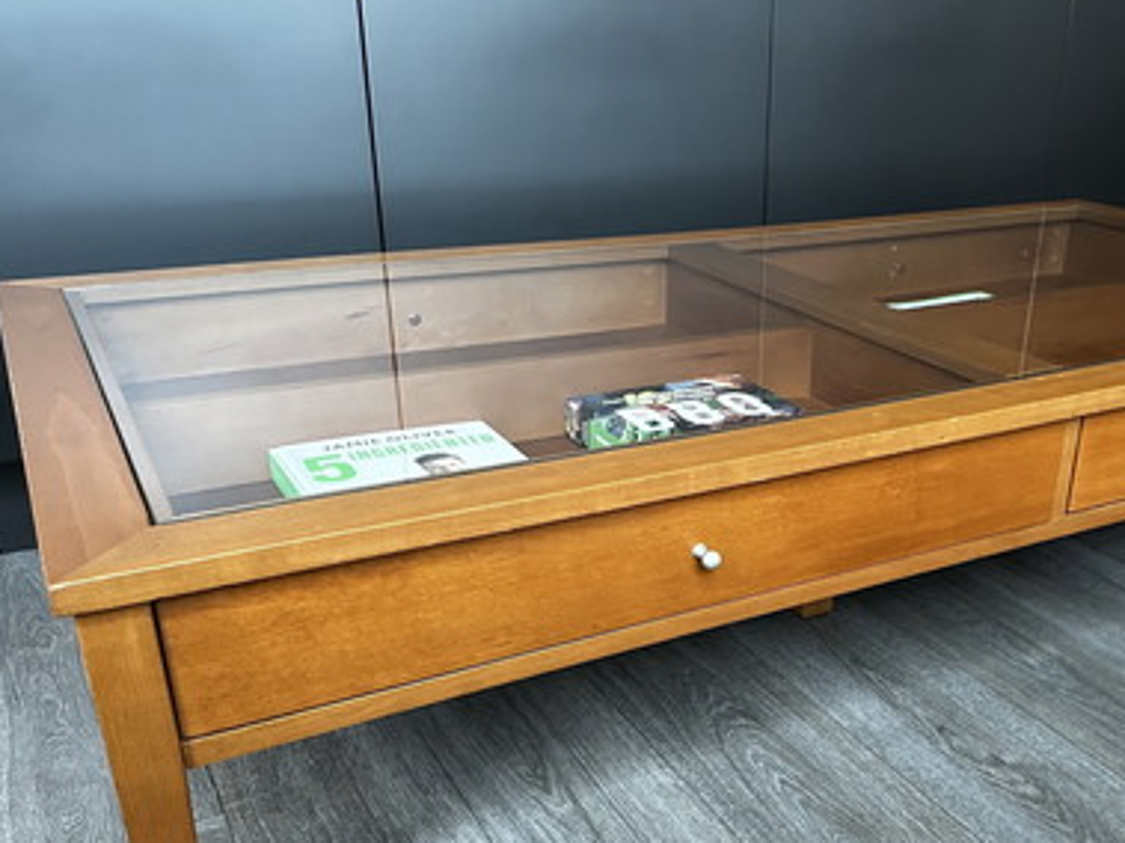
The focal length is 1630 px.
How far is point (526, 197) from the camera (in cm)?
226.9
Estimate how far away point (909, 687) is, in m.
1.83
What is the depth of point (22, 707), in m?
1.74
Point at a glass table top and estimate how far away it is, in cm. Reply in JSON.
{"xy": [651, 336], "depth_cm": 170.1}
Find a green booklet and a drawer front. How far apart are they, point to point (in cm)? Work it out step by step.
Green booklet: pixel (387, 458), depth ≈ 132.1 cm
Drawer front: pixel (586, 577), depth ≈ 131.0 cm
Offset in the image plane ≈ 18.8 cm
Depth offset = 132.1 - 131.0 = 1.1 cm
Straight-line distance = sqrt(offset in the image plane^2 + depth offset^2) = sqrt(18.8^2 + 1.1^2) = 18.8 cm
